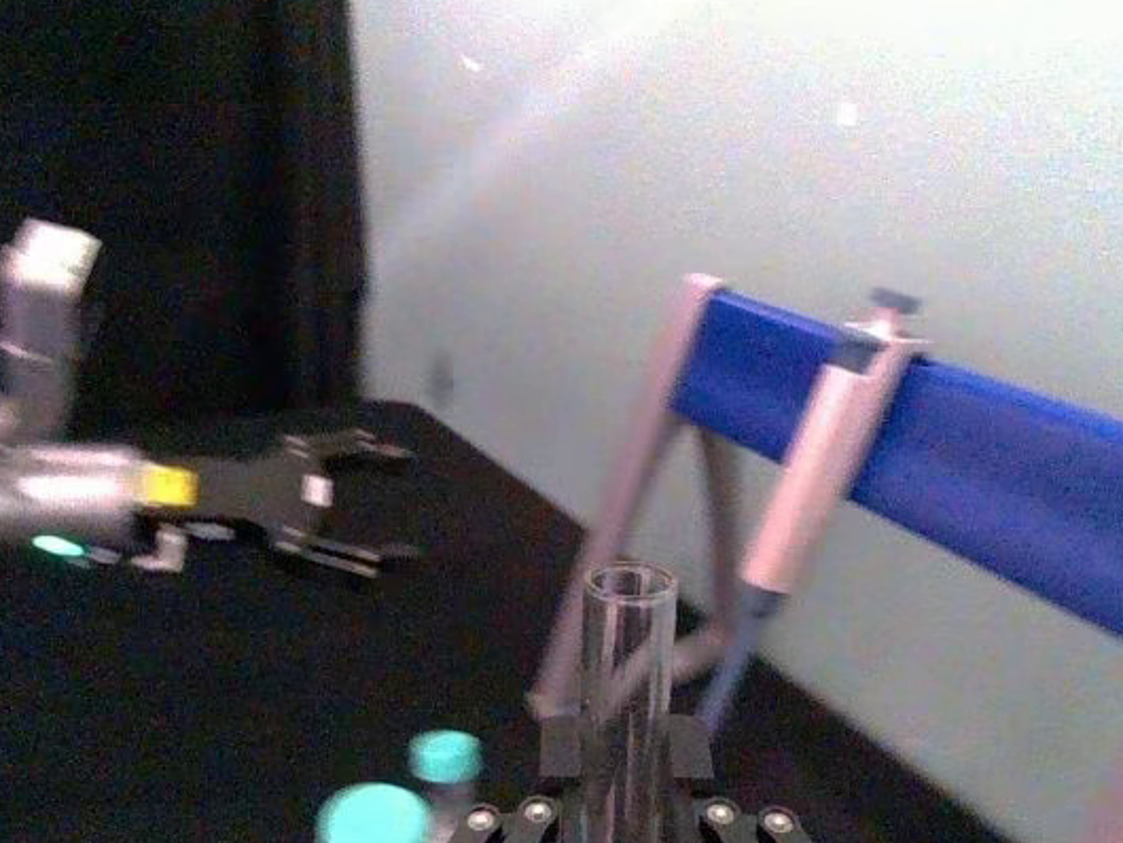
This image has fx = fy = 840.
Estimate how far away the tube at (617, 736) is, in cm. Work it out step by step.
Real span ≈ 1.4 cm
Endpoints: (582, 735), (664, 738)
Apparent span = √((664 - 582)² + (738 - 735)²) = 82 px
Depth = focal length · real span / apparent span = 840 · 1.4 / 82 = 14.3 cm
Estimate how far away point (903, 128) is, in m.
0.443
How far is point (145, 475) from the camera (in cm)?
44.3
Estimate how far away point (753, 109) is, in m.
0.521
